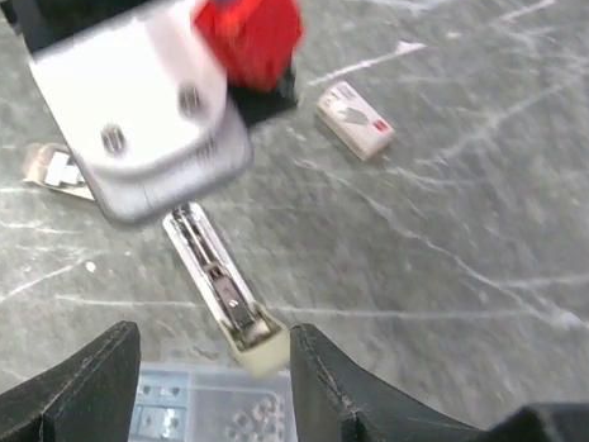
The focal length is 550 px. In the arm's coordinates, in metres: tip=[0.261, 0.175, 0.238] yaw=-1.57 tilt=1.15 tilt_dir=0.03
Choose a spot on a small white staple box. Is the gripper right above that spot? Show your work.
Small white staple box: pixel (350, 117)
Where the gripper would land: (249, 388)
Error right in the picture ≈ 0.074 m
Error up in the picture ≈ 0.189 m
Picture right, in the arm's axes = (cos(yaw), sin(yaw)) = (cos(-1.57), sin(-1.57)) = (0.001, -1.000)
Picture up, in the arm's axes = (-sin(yaw), cos(yaw)) = (1.000, 0.001)
Move = error right × picture right + error up × picture up = 0.074 × (0.001, -1.000) + 0.189 × (1.000, 0.001) = (0.189, -0.074) m
Target = tip + move = (0.261, 0.175) + (0.189, -0.074) = (0.450, 0.101) m
Distance to move = √(0.189² + (-0.074)²) = 0.203 m
Lined up (within 0.02 m)? 0.203 ≥ 0.02, so no
